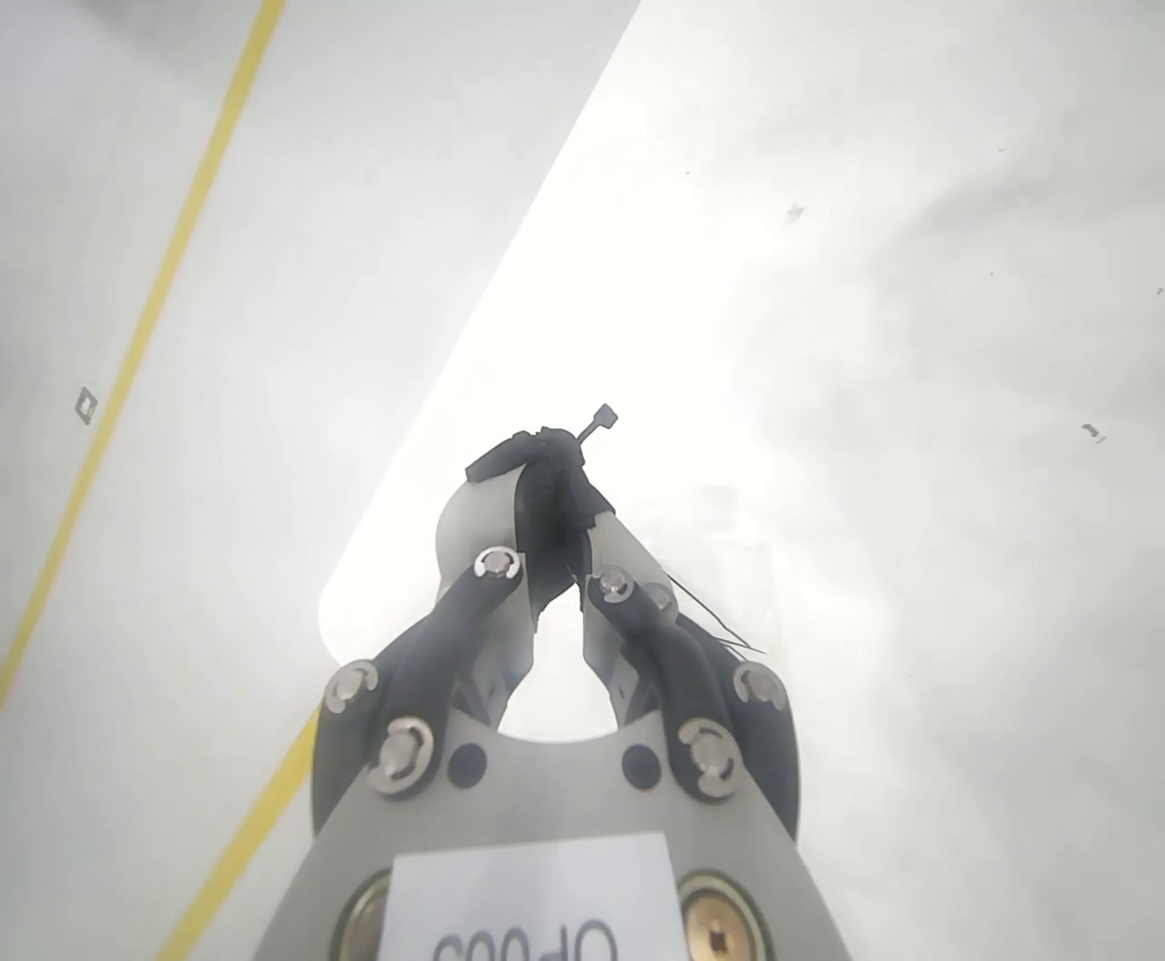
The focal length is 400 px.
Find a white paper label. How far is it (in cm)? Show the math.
Position in the image: (596, 899)
Edge pixels: (389, 896), (676, 896)
Span in pixels = 676 - 389 = 287 px
Actual span ≈ 3.5 cm
Depth = focal length · actual span / span in pixels = 400 · 3.5 / 287 = 4.9 cm
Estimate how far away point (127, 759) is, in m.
1.687
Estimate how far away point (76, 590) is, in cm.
182.7
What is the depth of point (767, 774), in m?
0.064
